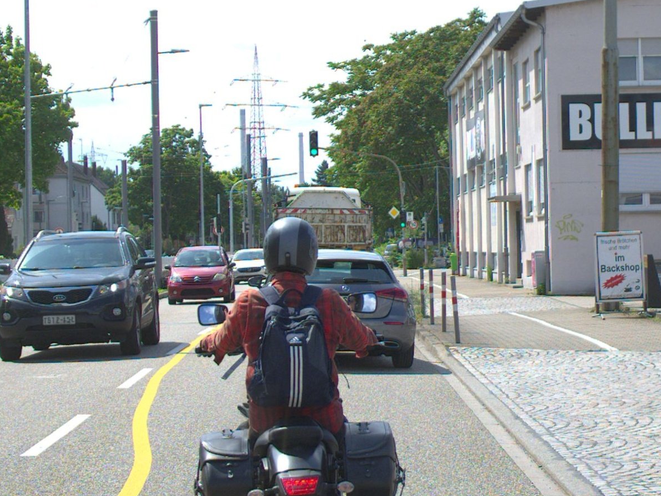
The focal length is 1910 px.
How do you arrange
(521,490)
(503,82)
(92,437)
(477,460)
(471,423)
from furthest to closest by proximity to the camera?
(503,82) > (471,423) > (92,437) > (477,460) > (521,490)

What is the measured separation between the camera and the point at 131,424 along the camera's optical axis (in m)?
15.8

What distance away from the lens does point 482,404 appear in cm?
1803

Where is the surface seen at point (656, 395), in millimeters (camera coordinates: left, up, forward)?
(-3068, -1376, 17955)

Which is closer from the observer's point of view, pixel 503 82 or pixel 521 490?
pixel 521 490

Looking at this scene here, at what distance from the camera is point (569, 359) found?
23517 mm

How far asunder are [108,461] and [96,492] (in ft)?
4.93

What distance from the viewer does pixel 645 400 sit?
17.4 metres

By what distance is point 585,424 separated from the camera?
51.2 ft

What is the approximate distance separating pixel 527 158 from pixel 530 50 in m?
3.38

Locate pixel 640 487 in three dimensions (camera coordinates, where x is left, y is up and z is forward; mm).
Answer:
(-1895, -1454, 11639)

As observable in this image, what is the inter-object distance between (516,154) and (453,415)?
154 feet

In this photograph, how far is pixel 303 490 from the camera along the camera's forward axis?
24.1ft

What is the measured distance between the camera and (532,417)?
53.9ft

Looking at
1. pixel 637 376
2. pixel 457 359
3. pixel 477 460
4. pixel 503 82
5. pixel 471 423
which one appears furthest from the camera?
pixel 503 82

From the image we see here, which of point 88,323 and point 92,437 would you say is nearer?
point 92,437

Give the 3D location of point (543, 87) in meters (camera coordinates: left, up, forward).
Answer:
(-6.16, 4.63, 55.41)

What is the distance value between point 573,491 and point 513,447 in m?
2.45

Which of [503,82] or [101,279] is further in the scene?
[503,82]

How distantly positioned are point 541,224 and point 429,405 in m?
38.3

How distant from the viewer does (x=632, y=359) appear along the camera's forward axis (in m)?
22.6

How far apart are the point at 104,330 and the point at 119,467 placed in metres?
12.6

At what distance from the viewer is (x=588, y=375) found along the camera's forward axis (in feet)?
68.1
